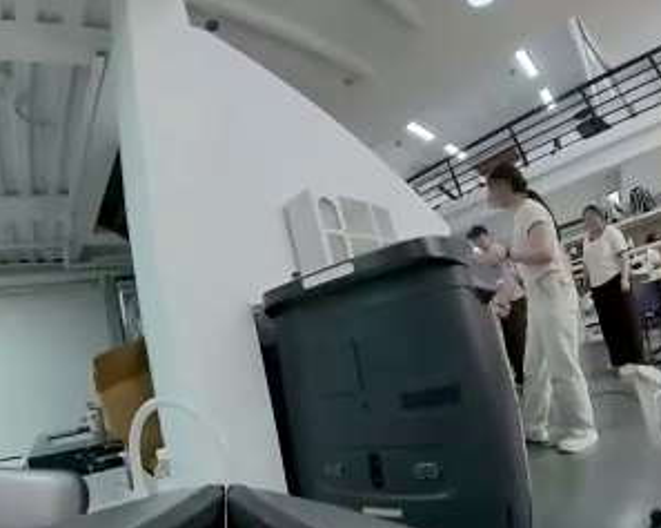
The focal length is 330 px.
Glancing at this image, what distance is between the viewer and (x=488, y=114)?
5.39 metres

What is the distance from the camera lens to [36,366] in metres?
2.69

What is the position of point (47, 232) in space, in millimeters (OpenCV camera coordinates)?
(-2731, -433, 2612)

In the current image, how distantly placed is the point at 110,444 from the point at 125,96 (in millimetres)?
1611

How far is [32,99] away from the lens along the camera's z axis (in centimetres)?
144.7

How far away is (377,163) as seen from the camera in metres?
3.43

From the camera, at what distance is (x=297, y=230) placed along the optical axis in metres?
2.29

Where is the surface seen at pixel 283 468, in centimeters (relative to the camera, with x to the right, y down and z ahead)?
(-9.8, 52.5, 76.8)

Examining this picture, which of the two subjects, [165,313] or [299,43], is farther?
[299,43]

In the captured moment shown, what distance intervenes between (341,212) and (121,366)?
5.727 feet

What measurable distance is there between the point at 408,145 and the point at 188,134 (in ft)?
19.67

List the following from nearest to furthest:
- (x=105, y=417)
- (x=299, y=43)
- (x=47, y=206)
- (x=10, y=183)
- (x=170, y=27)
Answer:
(x=170, y=27)
(x=105, y=417)
(x=10, y=183)
(x=47, y=206)
(x=299, y=43)

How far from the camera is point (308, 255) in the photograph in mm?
2217

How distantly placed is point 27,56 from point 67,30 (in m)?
0.23

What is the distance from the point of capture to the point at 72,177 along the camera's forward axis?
2.03 meters

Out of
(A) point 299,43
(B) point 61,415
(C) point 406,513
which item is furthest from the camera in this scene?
(A) point 299,43

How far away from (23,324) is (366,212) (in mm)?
3824

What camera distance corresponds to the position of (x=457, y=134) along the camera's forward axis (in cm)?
581.2

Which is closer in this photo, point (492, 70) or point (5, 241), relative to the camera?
point (5, 241)

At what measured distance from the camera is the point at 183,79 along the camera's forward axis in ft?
3.26

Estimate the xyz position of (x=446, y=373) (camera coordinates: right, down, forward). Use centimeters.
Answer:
(23.9, 21.0, 67.0)

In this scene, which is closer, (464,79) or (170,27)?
(170,27)

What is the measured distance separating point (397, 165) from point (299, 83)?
228.0 centimetres
